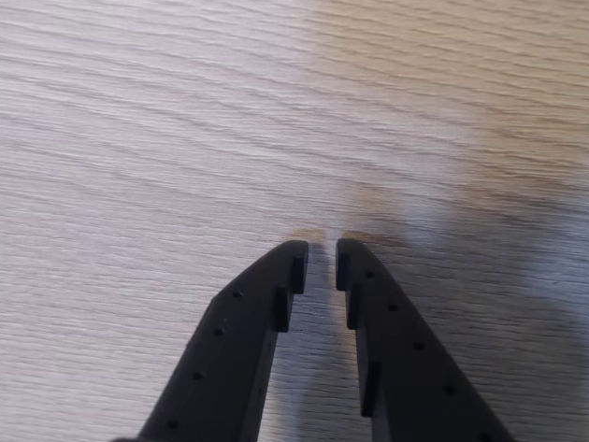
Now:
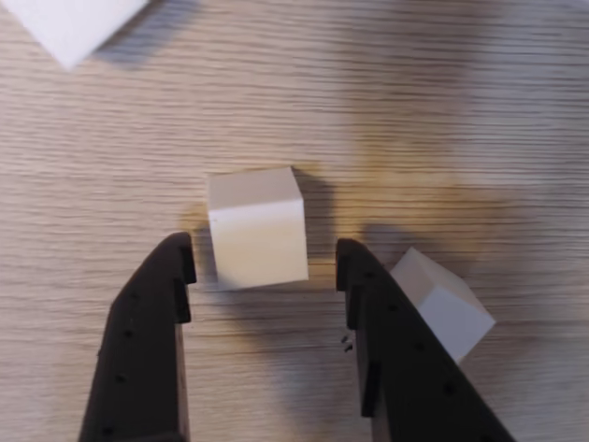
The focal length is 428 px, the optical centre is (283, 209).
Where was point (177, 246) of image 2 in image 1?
on the gripper
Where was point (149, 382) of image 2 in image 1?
on the gripper
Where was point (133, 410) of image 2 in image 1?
on the gripper
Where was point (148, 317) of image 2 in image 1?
on the gripper
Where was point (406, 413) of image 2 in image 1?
on the gripper
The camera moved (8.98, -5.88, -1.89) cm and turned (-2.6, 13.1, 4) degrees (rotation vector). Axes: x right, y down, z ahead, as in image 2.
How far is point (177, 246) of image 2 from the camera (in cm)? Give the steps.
In image 1: it moves with the camera, so can't triangulate
Depth ~ 11.7 cm
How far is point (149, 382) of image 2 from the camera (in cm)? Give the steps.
In image 1: it moves with the camera, so can't triangulate
Depth ~ 7.2 cm
